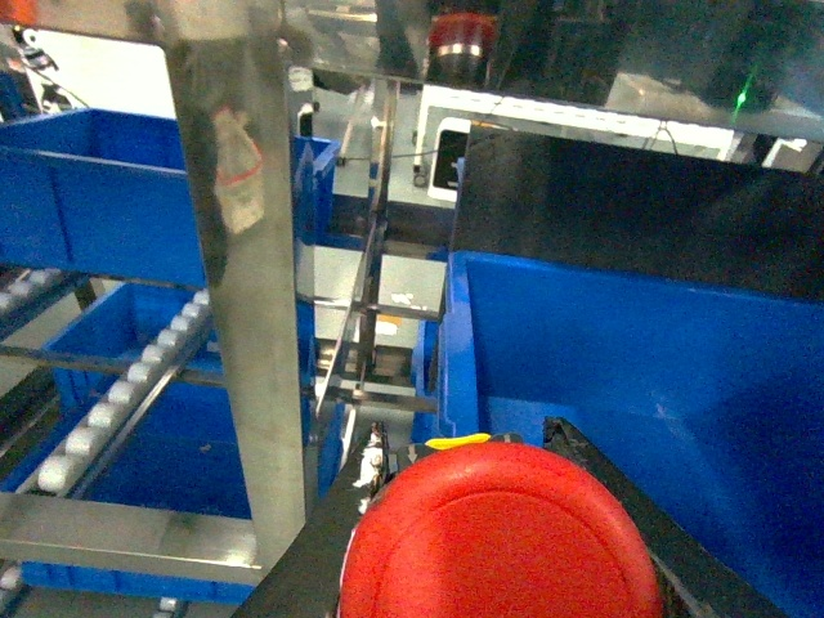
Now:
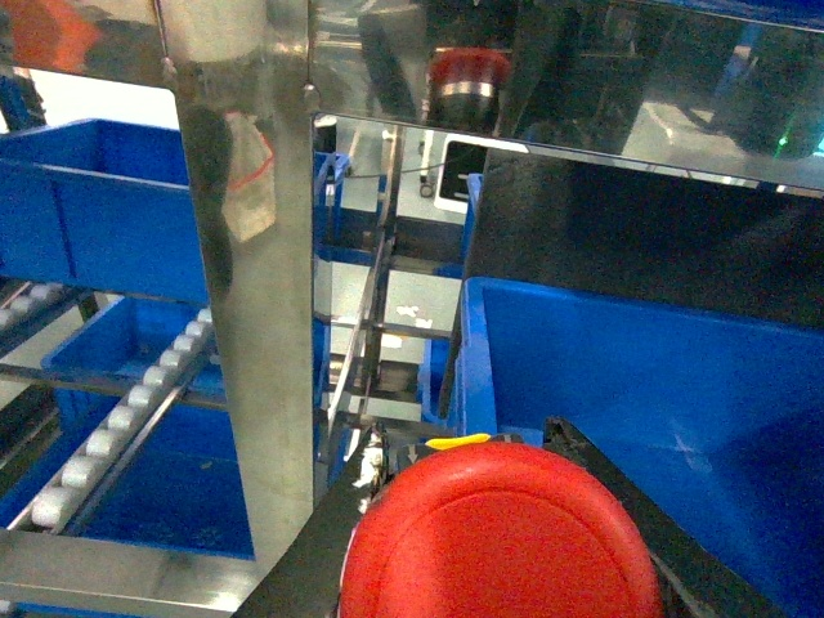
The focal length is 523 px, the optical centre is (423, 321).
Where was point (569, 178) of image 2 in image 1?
[547, 153]
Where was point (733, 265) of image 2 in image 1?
[706, 236]
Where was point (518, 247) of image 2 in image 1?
[500, 221]
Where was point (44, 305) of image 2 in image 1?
[44, 289]
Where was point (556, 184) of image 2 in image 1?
[535, 160]
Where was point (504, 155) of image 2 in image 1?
[485, 131]
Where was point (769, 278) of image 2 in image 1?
[741, 248]
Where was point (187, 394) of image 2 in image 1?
[184, 373]
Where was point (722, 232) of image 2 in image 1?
[695, 203]
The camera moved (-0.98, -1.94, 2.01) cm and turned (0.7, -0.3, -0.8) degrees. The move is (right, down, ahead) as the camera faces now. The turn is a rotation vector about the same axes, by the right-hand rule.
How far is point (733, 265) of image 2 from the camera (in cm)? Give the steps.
Same point in image 1: (706, 236)
Lens distortion: small
With the camera's turn undone = (706, 236) rotated by (-0.7, 0.3, 0.8) degrees = (710, 246)
Shift in x = 710 - 733 = -23 px
Pixels from centre = 710 - 423 = 287 px
Depth = (focal length · move right - pixels from centre · move ahead) / shift = (523 · (-0.98) - 287 · 2.01) / (-23) = (-512.54 - 576.87) / (-23) = -1089.41 / (-23) = 47.4 cm
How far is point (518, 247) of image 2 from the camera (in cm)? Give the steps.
Same point in image 1: (500, 221)
Lens distortion: small
With the camera's turn undone = (500, 221) rotated by (-0.7, 0.3, 0.8) degrees = (504, 229)
Shift in y = 229 - 247 = -18 px
Pixels from centre = 229 - 321 = -92 px
Depth = (focal length · move down - pixels from centre · move ahead) / shift = (523 · (-1.94) - (-92) · 2.01) / (-18) = (-1014.62 - (-184.92)) / (-18) = -829.7 / (-18) = 46.1 cm
